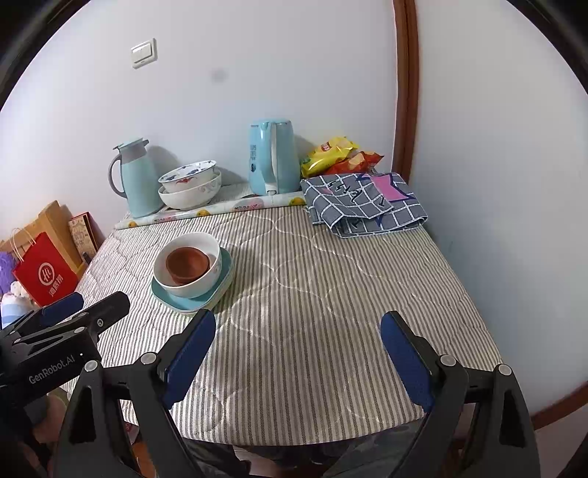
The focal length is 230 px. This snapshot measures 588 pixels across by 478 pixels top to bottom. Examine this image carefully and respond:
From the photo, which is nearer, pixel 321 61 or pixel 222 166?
pixel 321 61

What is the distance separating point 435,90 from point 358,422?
75.4 cm

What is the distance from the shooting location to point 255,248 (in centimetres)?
45.6

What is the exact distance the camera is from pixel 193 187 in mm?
526

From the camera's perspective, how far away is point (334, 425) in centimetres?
21.0

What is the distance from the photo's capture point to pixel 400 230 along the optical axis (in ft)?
1.57

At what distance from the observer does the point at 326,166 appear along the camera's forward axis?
60.2 cm

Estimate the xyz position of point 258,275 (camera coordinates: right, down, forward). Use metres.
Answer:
(-0.072, 0.045, 0.401)

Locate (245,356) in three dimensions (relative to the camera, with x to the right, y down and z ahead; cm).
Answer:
(-7.4, 14.7, 28.6)

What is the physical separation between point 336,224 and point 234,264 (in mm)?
225

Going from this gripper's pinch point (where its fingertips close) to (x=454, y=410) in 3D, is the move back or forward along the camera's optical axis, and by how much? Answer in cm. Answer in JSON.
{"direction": "back", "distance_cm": 8.3}

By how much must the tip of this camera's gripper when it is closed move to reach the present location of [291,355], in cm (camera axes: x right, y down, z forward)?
(-1.1, 10.7, 15.7)

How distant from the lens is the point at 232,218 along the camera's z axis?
0.55 m

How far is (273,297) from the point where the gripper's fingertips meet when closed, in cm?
23.9

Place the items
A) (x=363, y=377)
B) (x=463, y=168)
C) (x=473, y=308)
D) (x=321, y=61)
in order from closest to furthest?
(x=363, y=377)
(x=473, y=308)
(x=463, y=168)
(x=321, y=61)

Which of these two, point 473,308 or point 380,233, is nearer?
point 473,308

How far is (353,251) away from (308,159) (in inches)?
12.87

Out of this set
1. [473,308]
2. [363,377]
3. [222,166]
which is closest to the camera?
[363,377]

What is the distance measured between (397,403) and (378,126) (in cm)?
75.1

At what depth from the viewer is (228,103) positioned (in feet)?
1.80

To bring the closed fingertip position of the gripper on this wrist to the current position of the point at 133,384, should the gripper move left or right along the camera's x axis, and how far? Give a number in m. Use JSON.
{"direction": "left", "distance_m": 0.061}

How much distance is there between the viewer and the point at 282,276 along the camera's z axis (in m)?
0.40

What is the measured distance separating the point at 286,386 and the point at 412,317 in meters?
0.22

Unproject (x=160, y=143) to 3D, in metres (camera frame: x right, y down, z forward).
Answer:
(-0.453, -0.352, 0.580)

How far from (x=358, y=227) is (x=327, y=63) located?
50.9cm

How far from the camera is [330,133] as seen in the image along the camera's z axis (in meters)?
0.65
